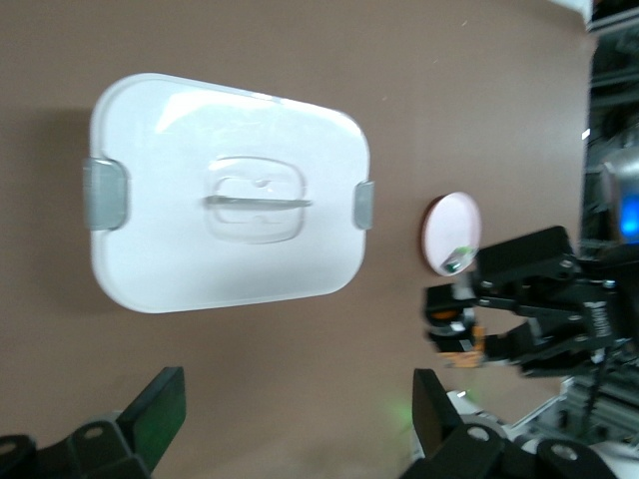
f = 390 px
- Guess how far the point at <176, 57> is from the lens. Tell me briefly.
- Close to 0.510m.
- Please give distance of the point at <6, 332> from the point at <175, 379>. Answer in a sentence.
- I'd say 0.440m.
- Which sits in front relative to the camera, the point at <531, 389> or the point at <175, 379>? Answer in a sentence.
- The point at <175, 379> is nearer.
- In this picture, how far from the camera is the point at <518, 122>? Answer in a sentence.
- The camera is 0.973m from the point at <518, 122>.
- Need the closer of the point at <186, 86> and the point at <6, 332> to the camera. Answer in a sentence.
- That's the point at <186, 86>.
- how about the point at <56, 198>, is it farther than 0.32m from the camera
- Yes.
